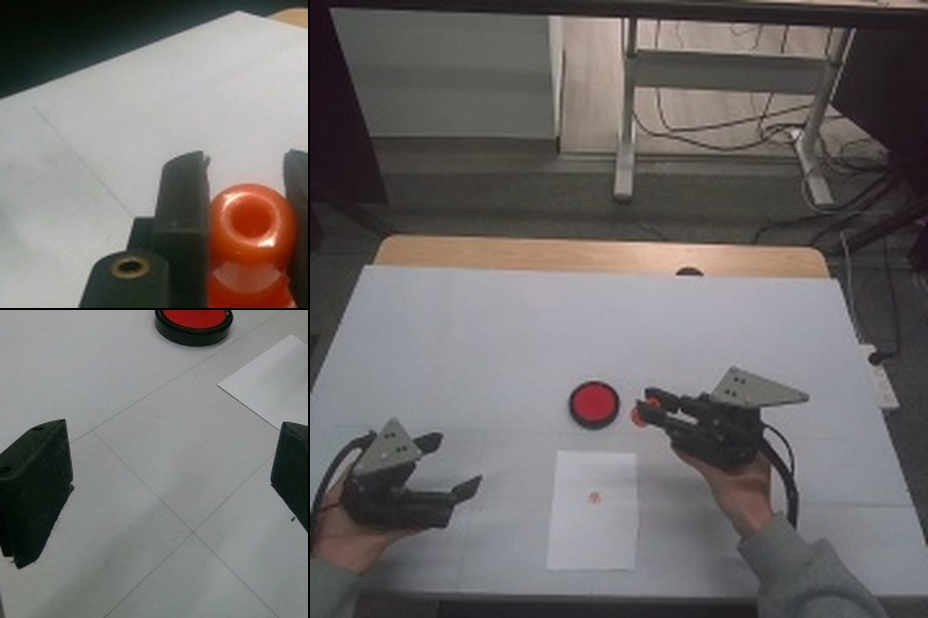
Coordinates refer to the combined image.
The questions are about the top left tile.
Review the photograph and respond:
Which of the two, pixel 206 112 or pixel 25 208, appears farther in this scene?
pixel 206 112

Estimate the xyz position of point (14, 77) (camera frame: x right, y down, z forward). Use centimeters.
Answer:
(-17.9, -9.9, 64.0)

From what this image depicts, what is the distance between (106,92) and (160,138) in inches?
4.82

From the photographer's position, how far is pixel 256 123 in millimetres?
371

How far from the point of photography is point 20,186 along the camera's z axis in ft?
1.210

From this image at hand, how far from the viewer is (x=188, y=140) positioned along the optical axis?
14.53 inches

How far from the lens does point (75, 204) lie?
33.3 centimetres

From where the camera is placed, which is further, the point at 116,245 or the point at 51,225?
the point at 51,225

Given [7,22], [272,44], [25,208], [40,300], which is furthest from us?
[7,22]

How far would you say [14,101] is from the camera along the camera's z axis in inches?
20.03

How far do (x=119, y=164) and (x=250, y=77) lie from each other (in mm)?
161

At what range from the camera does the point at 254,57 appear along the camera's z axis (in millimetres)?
479

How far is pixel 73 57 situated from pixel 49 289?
1.539 feet

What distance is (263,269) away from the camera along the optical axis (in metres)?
0.090

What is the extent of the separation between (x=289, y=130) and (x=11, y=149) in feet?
0.768

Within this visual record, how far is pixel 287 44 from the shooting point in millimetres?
490

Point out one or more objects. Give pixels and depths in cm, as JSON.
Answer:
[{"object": "orange stamp", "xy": [248, 261], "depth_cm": 8.9}]

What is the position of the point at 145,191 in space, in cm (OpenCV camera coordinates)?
(-0.5, 2.6, 32.8)
